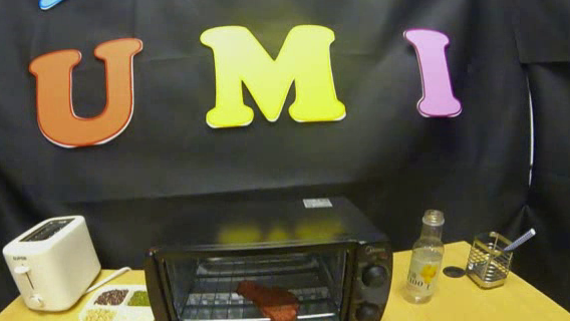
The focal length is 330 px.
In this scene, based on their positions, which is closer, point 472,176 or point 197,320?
point 197,320

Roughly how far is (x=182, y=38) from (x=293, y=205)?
1.665ft

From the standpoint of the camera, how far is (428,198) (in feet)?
2.660

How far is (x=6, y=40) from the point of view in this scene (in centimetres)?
55.8

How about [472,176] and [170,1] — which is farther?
[472,176]

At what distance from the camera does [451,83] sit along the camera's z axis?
79.6 cm

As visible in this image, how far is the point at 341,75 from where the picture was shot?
0.757 metres

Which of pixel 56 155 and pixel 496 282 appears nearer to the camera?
pixel 496 282

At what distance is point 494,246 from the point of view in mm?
541

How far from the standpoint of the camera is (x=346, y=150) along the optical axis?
76.0 cm

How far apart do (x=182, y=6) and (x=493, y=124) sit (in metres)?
0.939

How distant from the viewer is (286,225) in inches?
17.30

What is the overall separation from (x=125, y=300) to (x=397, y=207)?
26.81 inches

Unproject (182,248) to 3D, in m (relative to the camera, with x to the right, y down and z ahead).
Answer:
(-0.125, 0.121, 0.362)

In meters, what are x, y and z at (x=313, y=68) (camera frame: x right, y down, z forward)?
(0.073, -0.252, 0.746)

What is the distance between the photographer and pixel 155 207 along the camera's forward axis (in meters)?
0.678

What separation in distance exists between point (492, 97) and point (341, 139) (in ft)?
1.789

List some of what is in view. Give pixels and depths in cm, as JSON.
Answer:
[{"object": "oven", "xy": [267, 277], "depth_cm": 52.4}]
